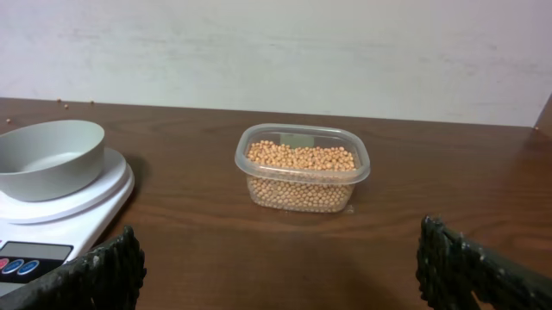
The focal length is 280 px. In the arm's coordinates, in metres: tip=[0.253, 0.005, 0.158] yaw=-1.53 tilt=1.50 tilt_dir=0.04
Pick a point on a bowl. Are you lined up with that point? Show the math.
Bowl: pixel (53, 150)
Spot straight below the gripper: below the picture
Gap right in the picture: about -0.278 m
Gap up in the picture: about 0.241 m
Picture right, in the arm's axes = (cos(yaw), sin(yaw)) = (cos(-1.53), sin(-1.53)) = (0.041, -0.999)
Picture up, in the arm's axes = (-sin(yaw), cos(yaw)) = (0.999, 0.041)
Move = gap right * picture right + gap up * picture up = -0.278 * (0.041, -0.999) + 0.241 * (0.999, 0.041) = (0.229, 0.288) m
New position = tip + move = (0.253, 0.005) + (0.229, 0.288) = (0.482, 0.293) m
Distance to move = sqrt(0.229^2 + 0.288^2) = 0.368 m
Lined up (within 0.02 m)? 0.368 >= 0.02, so no
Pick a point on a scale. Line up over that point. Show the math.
Scale: pixel (53, 228)
Spot straight below the gripper: below the picture
Gap right in the picture: about -0.221 m
Gap up in the picture: about 0.142 m
Picture right, in the arm's axes = (cos(yaw), sin(yaw)) = (cos(-1.53), sin(-1.53)) = (0.041, -0.999)
Picture up, in the arm's axes = (-sin(yaw), cos(yaw)) = (0.999, 0.041)
Move = gap right * picture right + gap up * picture up = -0.221 * (0.041, -0.999) + 0.142 * (0.999, 0.041) = (0.133, 0.227) m
New position = tip + move = (0.253, 0.005) + (0.133, 0.227) = (0.386, 0.232) m
Distance to move = sqrt(0.133^2 + 0.227^2) = 0.263 m
Already lined up (within 0.02 m)? 0.263 >= 0.02, so no
